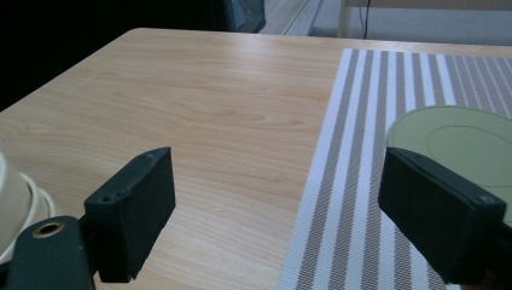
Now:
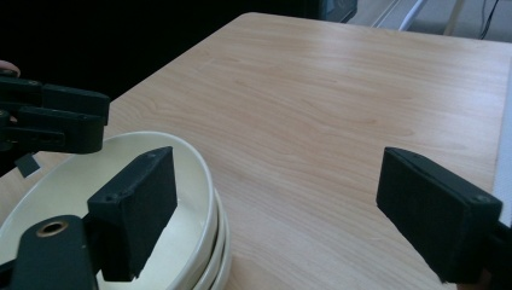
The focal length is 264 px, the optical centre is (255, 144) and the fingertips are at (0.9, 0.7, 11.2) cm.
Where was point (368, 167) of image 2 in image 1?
[223, 151]
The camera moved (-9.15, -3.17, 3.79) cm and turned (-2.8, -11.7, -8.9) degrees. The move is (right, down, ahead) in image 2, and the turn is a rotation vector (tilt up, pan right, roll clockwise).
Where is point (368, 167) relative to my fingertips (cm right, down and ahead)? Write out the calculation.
In image 1: (223, 151)
Lens distortion: small
Corrected for the turn = (223, 151) rotated by (2.8, 11.7, 8.9) degrees = (277, 137)
Shift in x = 277 - 368 = -91 px
Pixels from centre = 277 - 255 = 22 px
Depth = (focal length × move right - pixels from centre × move ahead) / shift = (264 × (-9.15) - 22 × 3.79) / (-91) = (-2415.6 - 83.38) / (-91) = -2498.98 / (-91) = 27.5 cm
Right of the camera = (x - centre x) × depth / focal length = (368 - 255) × 27.5 / 264 = 11.8 cm
Down from the camera = (y - centre y) × depth / focal length = (167 - 144) × 27.5 / 264 = 2.4 cm
From the fingertips = (right, down, depth) - fingertips = (11.8, 2.4, 27.5) - (0.9, 0.7, 11.2) = (10.9, 1.7, 16.3) cm
Between the fingers? no
